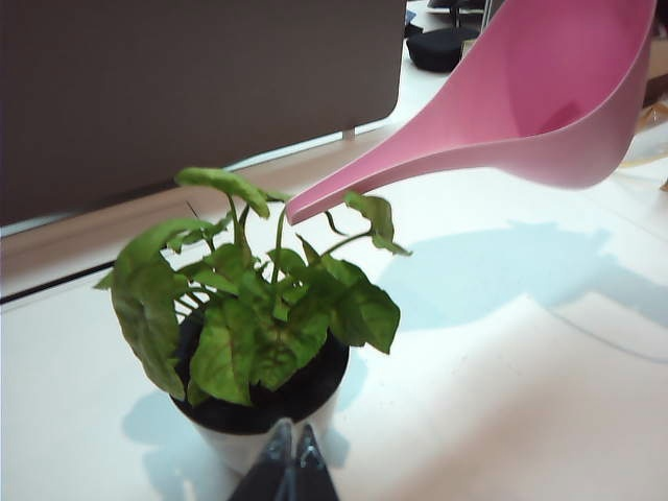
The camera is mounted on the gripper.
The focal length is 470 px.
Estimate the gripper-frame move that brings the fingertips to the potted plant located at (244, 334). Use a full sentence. Measured from the fingertips in the gripper's own frame, the potted plant located at (244, 334) lies 4.4 cm left, 8.1 cm down and 13.4 cm forward.
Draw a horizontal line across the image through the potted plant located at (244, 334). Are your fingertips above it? No.
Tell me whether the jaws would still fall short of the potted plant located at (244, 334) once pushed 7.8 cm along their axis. yes
